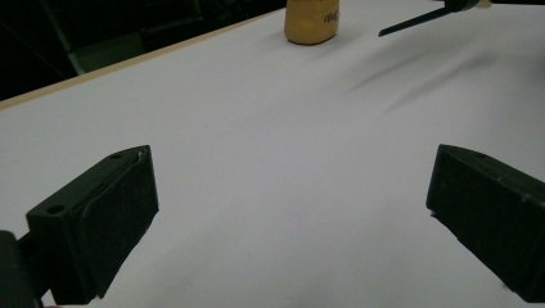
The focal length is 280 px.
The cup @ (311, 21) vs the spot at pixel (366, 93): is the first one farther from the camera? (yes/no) Yes
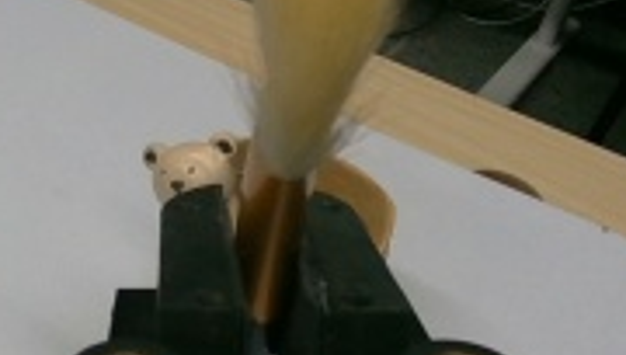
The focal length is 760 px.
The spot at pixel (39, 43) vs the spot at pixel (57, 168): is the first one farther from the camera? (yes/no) Yes
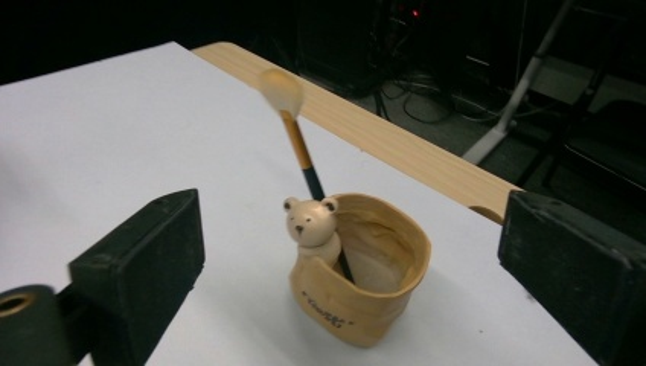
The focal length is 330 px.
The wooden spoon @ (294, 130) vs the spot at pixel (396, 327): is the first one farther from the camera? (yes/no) No
